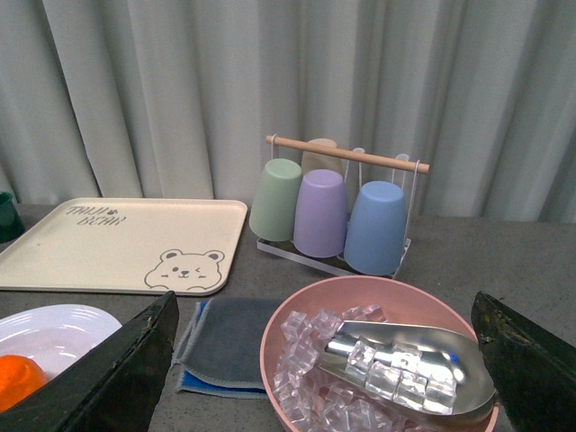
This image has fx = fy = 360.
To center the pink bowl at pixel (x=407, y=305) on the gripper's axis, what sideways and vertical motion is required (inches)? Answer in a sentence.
The in-plane displacement from the gripper axis to the pink bowl at pixel (x=407, y=305) amounts to 4.7 in right and 7.9 in down.
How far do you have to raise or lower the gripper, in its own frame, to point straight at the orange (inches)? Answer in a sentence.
Relative to where the jaws point in the wrist view, the orange is 9.2 in down.
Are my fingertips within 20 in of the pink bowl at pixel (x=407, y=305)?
yes
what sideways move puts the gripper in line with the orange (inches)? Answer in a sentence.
With respect to the gripper tips, the lateral displacement of the orange is 10.5 in left.
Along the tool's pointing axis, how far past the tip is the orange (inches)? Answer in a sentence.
Counting only the direction the gripper points, the orange is ahead of the jaw tips by 5.7 in.
